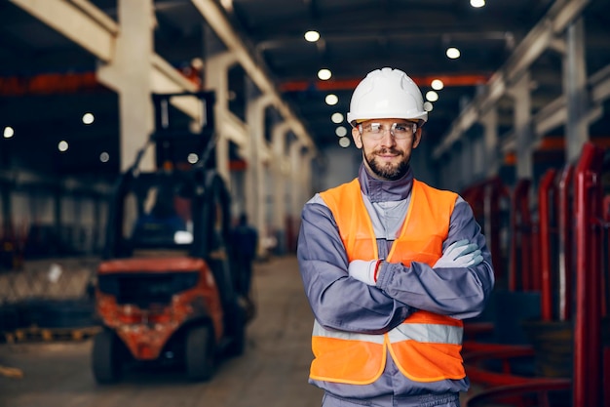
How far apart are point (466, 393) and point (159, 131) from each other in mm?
4859

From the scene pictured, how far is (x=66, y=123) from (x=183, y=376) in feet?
23.4

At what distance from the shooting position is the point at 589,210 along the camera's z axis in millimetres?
4375

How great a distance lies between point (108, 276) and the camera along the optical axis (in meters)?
7.33

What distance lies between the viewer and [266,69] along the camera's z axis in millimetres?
23953

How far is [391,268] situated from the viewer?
245cm

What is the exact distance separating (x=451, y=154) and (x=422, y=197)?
38278 mm

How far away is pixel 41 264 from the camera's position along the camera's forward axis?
29562 millimetres

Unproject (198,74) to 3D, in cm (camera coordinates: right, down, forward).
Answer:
(-350, -421, 2377)

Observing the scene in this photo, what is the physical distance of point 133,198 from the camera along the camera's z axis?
8.11m

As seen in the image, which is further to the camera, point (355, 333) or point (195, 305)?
point (195, 305)

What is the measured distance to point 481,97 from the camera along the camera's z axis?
1082 inches

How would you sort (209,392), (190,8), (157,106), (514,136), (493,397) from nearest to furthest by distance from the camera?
(493,397) < (209,392) < (157,106) < (190,8) < (514,136)

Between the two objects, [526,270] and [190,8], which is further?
[190,8]

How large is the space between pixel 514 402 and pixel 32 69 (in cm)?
1656

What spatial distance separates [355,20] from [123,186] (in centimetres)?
672

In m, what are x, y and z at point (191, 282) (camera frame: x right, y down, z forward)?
(-1.15, 0.80, 7.34)

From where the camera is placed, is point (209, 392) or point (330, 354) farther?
point (209, 392)

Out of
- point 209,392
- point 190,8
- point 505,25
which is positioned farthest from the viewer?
point 190,8

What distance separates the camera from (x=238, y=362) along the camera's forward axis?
846 cm

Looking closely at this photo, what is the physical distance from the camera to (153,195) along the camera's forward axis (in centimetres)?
812

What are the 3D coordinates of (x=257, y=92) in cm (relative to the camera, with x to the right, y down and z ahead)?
(-178, -419, 2736)

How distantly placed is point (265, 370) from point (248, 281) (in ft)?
10.5
